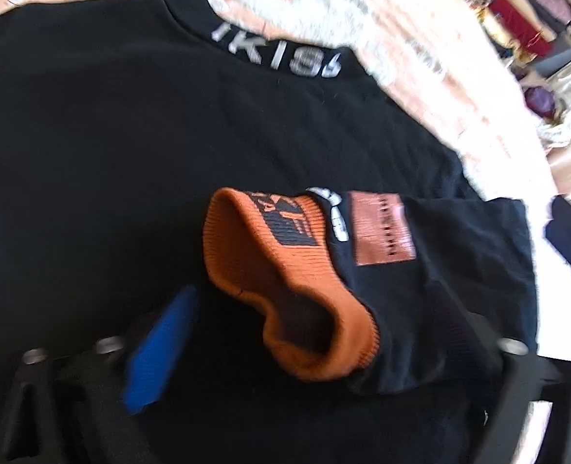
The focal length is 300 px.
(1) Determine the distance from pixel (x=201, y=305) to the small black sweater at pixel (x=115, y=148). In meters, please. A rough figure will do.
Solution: ~0.08 m.
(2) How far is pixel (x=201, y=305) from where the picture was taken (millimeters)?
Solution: ~122 mm.
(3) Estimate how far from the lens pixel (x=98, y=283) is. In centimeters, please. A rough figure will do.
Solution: ~10 cm.
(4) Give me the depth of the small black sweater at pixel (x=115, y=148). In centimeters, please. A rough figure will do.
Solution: ~12 cm.
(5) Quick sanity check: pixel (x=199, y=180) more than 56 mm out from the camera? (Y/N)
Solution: Y.
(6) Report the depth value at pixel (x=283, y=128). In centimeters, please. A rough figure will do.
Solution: ~16 cm.
